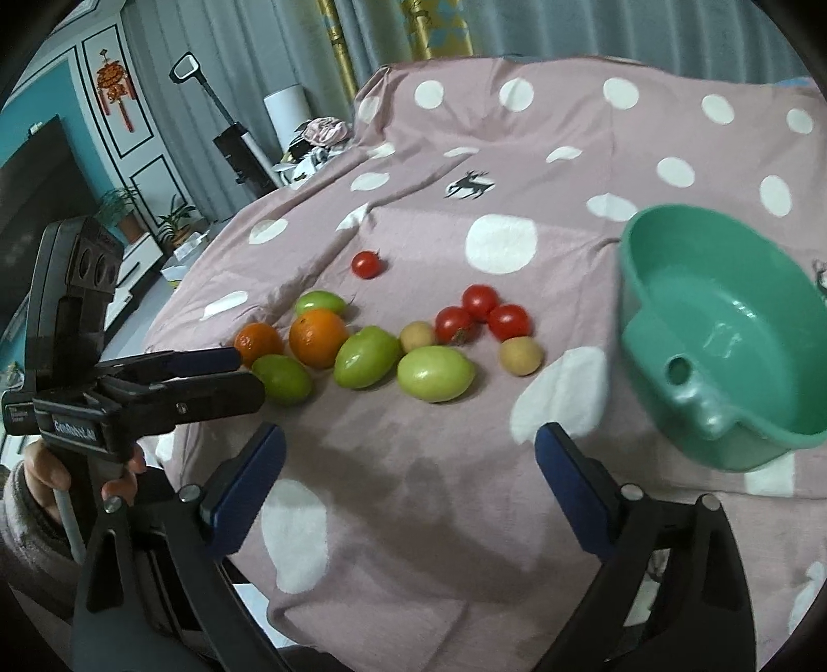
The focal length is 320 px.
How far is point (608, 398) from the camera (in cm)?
14.6
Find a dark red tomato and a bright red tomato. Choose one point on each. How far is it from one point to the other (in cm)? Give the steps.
Dark red tomato: pixel (480, 300), depth ≈ 22.9 cm
Bright red tomato: pixel (455, 325), depth ≈ 22.0 cm
Difference across the image ≈ 2.8 cm
Depth difference = 22.9 - 22.0 = 0.9 cm
Straight-line distance = √(difference across the image² + depth difference²) = √(2.8² + 0.9²) = 2.9 cm
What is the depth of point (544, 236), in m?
0.265
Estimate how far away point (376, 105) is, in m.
0.567
